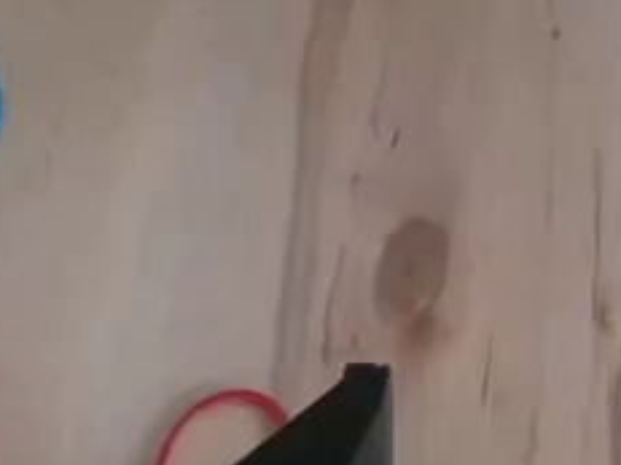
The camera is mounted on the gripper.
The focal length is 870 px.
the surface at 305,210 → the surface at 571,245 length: 3 in
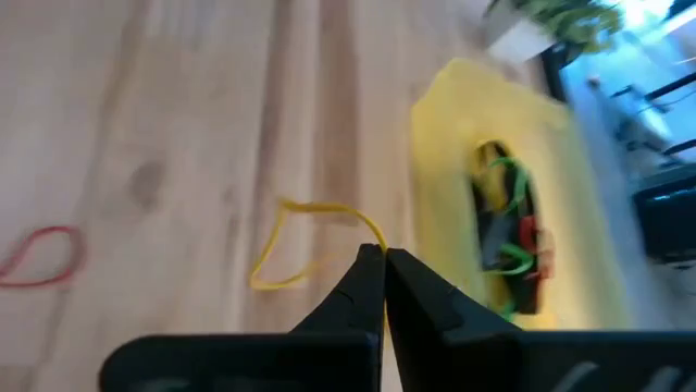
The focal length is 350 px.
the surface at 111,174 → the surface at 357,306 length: 8 in
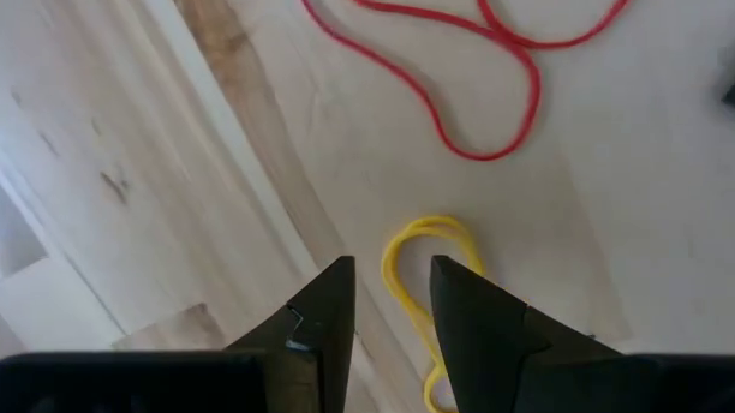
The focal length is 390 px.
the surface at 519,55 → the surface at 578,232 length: 2 in
